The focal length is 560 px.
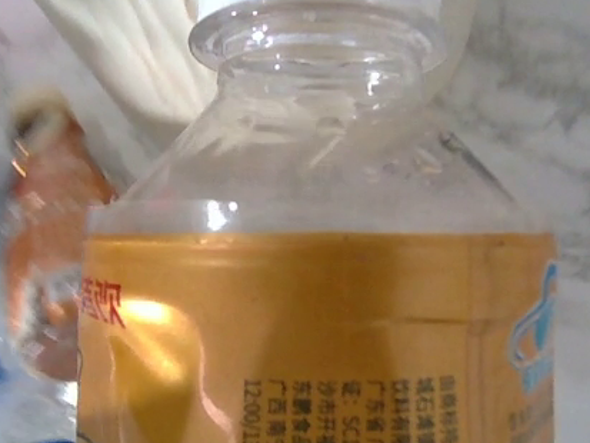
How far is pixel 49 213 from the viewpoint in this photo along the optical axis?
0.235m

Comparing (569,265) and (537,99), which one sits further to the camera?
(537,99)

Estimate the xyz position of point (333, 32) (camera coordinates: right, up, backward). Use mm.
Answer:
(5, 26, -79)

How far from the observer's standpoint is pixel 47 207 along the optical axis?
23.7 centimetres

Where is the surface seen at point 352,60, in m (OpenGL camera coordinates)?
(0.008, 0.022, -0.080)

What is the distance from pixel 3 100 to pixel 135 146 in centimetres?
9.8

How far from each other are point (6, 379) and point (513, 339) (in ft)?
0.879

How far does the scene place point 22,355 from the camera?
0.214 m

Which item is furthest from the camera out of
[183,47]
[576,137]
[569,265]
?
[576,137]

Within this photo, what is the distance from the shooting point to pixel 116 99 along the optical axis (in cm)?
28.7

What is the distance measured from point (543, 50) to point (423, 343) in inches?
11.91

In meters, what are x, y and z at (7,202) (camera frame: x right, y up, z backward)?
(-0.157, 0.010, -0.312)

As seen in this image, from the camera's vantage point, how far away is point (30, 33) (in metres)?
0.373

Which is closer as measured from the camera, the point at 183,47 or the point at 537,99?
the point at 183,47

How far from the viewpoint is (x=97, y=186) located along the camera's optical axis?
0.842 ft

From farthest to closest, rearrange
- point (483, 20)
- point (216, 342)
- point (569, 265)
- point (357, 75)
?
point (483, 20) > point (569, 265) > point (357, 75) > point (216, 342)

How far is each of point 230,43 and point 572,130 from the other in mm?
251

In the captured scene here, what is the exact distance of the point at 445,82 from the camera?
301 mm

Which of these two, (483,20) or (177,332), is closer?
(177,332)

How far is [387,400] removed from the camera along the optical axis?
5.1 centimetres

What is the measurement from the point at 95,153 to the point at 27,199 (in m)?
0.083

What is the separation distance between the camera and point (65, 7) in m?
0.217

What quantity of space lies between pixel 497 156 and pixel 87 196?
0.195m
